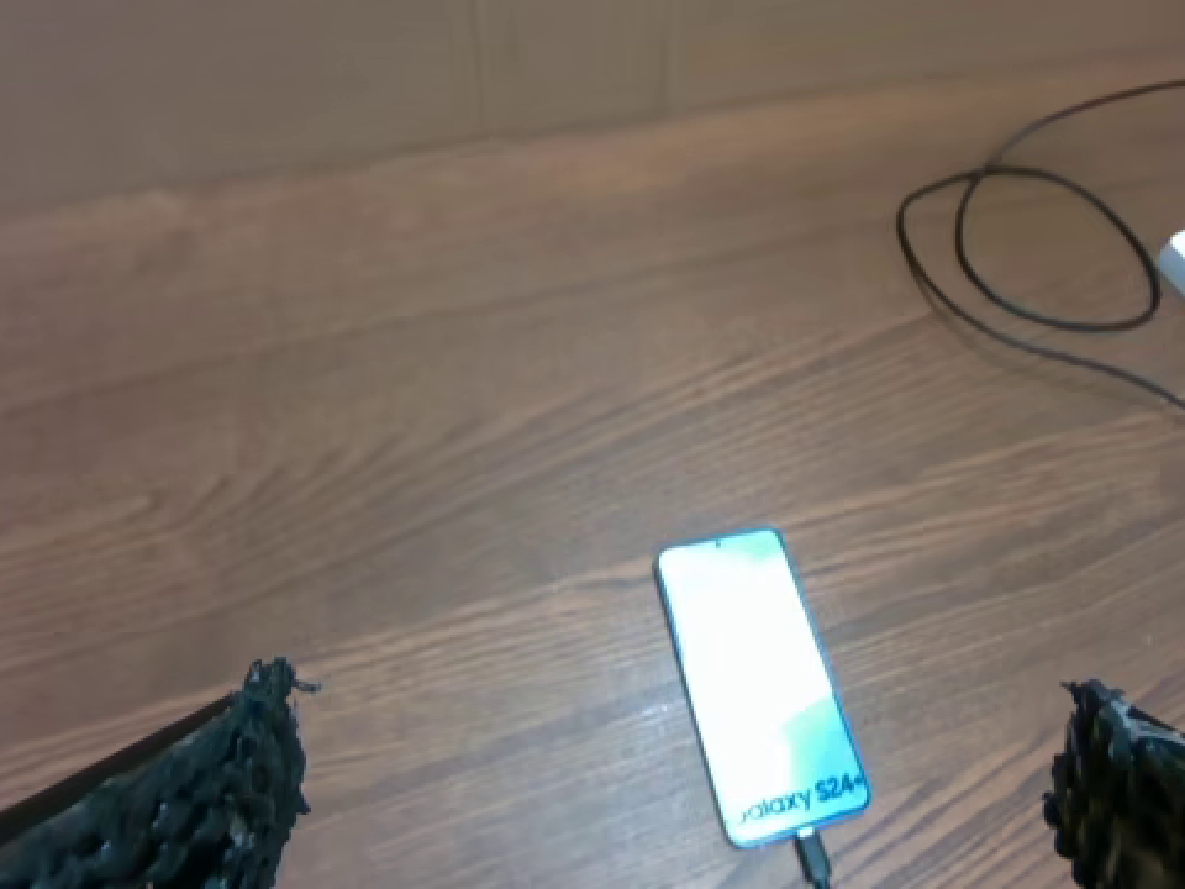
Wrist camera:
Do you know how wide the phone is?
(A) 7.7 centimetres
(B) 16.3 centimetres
A
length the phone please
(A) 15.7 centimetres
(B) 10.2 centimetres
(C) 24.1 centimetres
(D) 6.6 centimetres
A
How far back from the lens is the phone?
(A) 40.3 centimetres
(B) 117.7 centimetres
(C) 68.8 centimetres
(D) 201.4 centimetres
A
